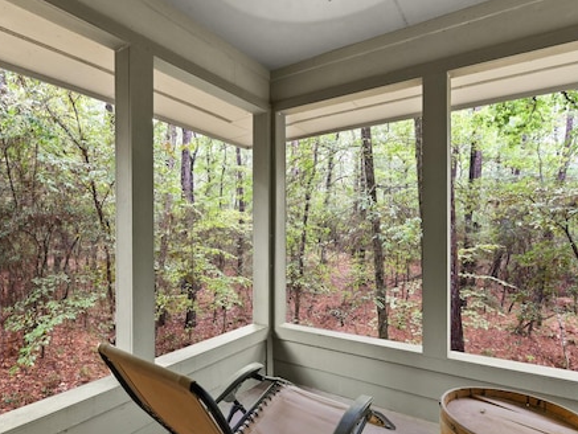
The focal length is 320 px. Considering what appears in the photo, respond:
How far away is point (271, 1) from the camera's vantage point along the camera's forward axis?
2358 mm

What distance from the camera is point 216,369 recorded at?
245cm

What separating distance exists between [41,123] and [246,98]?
98.2 inches

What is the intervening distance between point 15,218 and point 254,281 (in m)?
2.60

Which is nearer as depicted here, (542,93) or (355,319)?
(542,93)

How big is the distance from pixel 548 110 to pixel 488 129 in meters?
0.67

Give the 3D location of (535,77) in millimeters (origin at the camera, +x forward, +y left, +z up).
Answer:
(3023, -2024, 1144)

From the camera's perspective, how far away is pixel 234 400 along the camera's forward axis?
1558mm

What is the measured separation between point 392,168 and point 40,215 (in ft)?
16.5

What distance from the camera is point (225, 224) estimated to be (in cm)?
533

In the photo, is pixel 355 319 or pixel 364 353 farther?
pixel 355 319

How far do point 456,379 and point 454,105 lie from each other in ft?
8.33

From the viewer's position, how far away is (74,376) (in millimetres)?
3422

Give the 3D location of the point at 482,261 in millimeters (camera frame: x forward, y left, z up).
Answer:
(5004, -2781, -683)

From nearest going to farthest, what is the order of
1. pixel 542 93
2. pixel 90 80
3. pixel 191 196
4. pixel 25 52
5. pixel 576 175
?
pixel 25 52 → pixel 90 80 → pixel 542 93 → pixel 576 175 → pixel 191 196

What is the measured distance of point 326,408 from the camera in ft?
5.35

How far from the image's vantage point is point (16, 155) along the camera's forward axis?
3184 mm

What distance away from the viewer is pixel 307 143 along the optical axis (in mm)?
5965

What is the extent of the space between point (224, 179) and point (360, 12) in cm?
381

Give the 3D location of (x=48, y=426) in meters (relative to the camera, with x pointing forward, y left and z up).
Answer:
(1.44, 1.22, -1.06)

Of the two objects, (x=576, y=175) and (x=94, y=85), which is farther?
(x=576, y=175)

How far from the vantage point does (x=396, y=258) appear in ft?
17.5

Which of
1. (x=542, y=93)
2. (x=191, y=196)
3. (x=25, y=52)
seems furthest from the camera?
(x=191, y=196)
